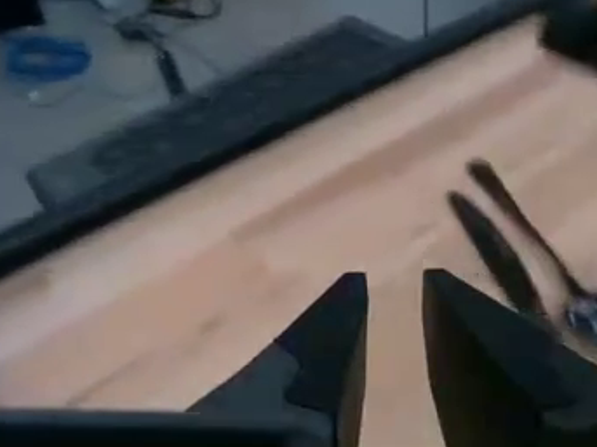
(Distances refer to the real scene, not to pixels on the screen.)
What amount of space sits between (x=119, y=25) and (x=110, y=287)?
206.9 centimetres

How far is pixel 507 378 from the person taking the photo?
0.06 m

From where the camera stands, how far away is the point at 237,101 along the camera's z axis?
32.53 inches

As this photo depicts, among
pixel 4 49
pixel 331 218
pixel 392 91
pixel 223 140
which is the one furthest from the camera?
pixel 4 49

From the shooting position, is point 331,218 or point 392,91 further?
point 392,91

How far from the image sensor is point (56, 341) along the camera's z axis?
0.31 meters

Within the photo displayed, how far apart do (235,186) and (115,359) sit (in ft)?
0.45

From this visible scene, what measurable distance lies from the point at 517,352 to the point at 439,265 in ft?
0.88

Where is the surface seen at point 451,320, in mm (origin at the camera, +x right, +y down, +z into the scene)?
(23, 14, 82)

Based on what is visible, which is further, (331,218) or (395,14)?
(395,14)

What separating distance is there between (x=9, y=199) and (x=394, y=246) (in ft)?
4.84

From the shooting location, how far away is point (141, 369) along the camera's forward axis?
0.30m

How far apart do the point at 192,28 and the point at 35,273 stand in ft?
6.49

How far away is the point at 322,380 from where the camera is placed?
65mm

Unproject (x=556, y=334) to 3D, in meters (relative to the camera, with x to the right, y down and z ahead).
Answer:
(0.139, 0.060, 0.296)

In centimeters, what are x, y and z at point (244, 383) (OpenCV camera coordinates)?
(-0.6, 1.8, 6.5)

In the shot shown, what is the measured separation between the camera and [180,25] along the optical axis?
2.17m

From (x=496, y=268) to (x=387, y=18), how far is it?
2.02 metres

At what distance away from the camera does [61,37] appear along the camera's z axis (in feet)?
7.01

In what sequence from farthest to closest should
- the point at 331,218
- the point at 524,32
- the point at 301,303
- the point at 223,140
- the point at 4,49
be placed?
the point at 4,49, the point at 524,32, the point at 223,140, the point at 331,218, the point at 301,303

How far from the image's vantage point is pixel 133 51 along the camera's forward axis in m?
2.05

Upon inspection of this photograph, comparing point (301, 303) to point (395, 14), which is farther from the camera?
point (395, 14)

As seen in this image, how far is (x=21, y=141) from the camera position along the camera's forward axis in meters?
1.73
